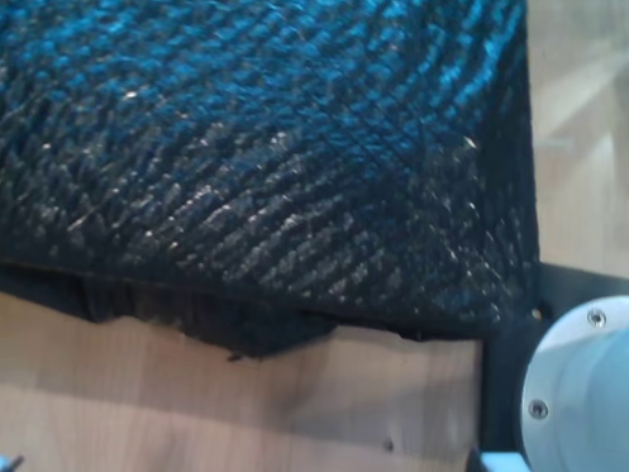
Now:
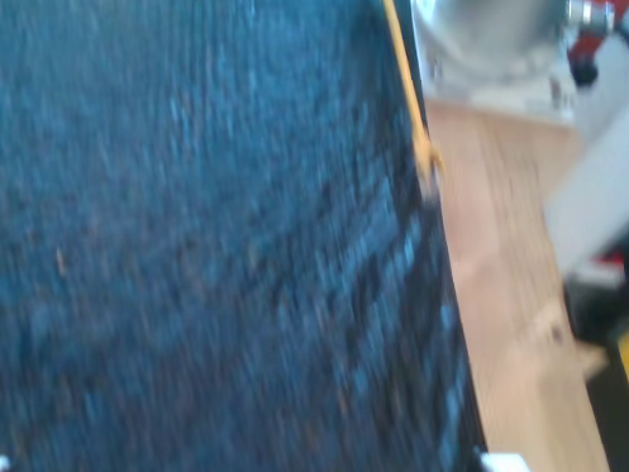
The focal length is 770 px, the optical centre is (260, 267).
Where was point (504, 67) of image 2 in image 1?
out of view
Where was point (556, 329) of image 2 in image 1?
out of view
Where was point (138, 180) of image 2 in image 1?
out of view
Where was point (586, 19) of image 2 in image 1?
out of view
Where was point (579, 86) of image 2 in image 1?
out of view
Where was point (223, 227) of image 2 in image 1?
out of view
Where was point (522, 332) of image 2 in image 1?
[609, 29]
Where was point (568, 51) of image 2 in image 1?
out of view
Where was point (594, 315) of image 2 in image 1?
out of view
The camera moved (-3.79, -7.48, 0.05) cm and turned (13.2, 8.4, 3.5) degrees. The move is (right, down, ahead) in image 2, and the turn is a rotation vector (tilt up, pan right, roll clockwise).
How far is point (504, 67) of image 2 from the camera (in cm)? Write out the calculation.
In image 1: out of view, so can't triangulate
Depth: about 60.7 cm
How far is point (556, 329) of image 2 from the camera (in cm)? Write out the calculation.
In image 1: out of view, so can't triangulate
Depth: about 47.5 cm
